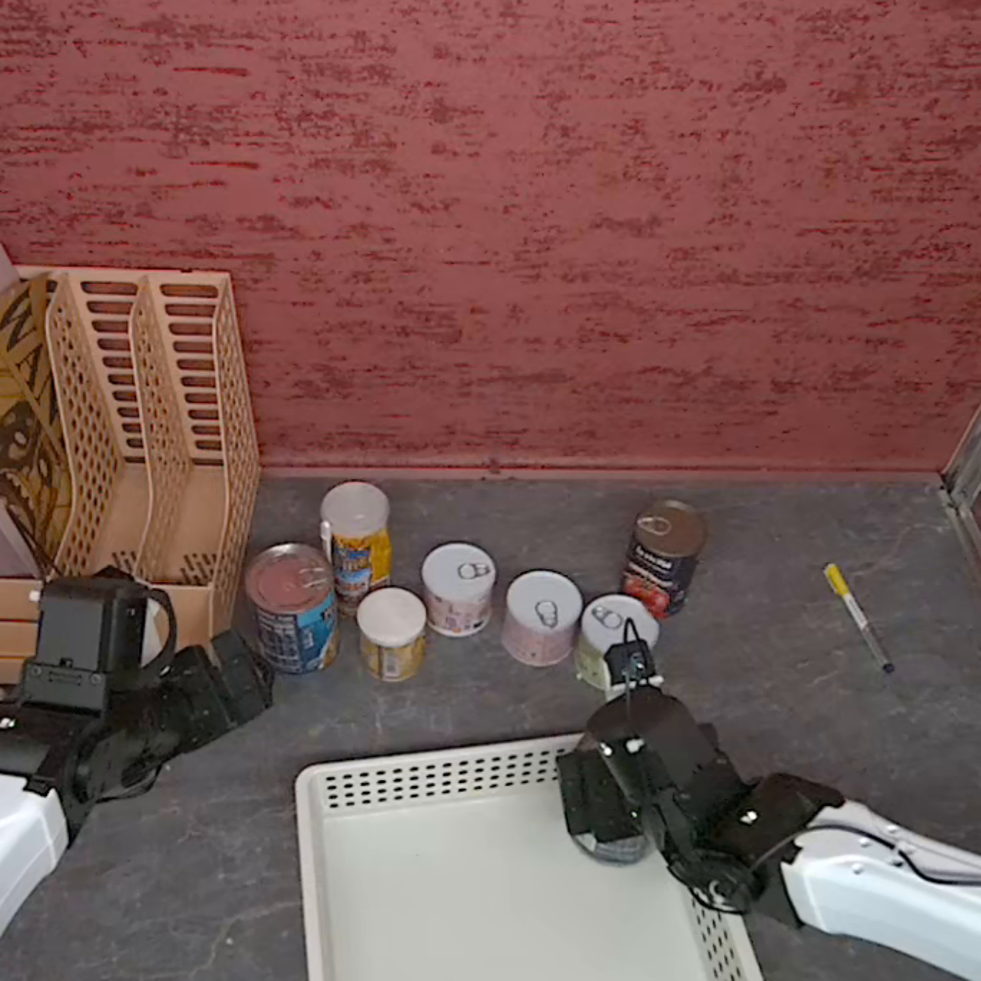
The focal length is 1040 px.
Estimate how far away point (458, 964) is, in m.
0.868
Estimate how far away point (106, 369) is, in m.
1.122
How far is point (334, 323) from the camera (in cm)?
110.2
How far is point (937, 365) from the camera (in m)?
1.149
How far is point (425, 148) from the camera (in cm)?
94.2
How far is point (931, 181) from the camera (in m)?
0.980
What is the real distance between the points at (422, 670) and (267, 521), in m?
0.274
